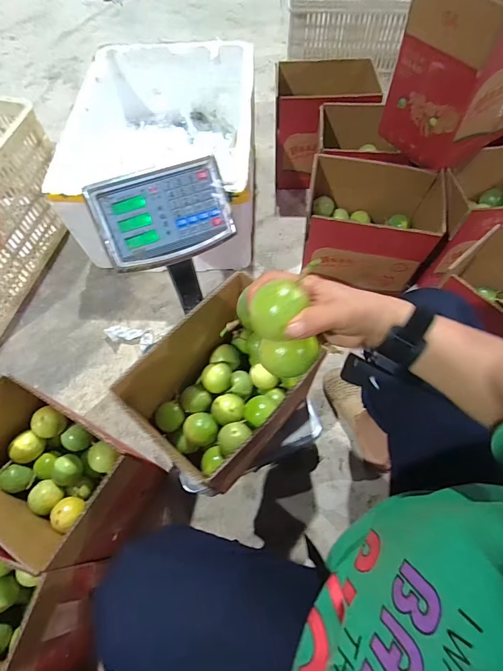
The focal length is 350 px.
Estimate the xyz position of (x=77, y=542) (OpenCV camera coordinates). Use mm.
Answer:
(-248, 294, 505)

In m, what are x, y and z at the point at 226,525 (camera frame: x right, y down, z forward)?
(-0.052, 0.392, 0.730)

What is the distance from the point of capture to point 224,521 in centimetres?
73.4

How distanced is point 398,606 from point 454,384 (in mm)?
187

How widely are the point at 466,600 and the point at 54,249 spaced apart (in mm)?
1219

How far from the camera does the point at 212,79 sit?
3.566 ft

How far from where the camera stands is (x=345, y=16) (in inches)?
45.97

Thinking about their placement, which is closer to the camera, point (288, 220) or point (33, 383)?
point (33, 383)

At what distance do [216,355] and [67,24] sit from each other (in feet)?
6.824

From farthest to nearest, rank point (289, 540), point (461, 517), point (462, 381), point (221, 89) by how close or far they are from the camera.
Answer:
1. point (221, 89)
2. point (289, 540)
3. point (462, 381)
4. point (461, 517)

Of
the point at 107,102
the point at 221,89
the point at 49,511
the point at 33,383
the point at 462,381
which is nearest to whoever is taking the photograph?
the point at 462,381

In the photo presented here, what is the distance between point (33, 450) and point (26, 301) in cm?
52.3

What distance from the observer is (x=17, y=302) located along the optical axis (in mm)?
998

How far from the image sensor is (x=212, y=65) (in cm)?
106.1

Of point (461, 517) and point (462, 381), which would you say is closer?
point (461, 517)

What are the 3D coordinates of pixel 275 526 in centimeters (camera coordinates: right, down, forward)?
(4.9, 39.3, 72.9)

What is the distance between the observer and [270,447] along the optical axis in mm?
783

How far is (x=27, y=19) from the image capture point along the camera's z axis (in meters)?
1.786

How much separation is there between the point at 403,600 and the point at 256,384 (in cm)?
42.8

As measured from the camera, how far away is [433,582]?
218 millimetres

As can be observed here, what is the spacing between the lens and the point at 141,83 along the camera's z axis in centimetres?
110.6

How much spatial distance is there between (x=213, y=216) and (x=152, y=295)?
41.5cm
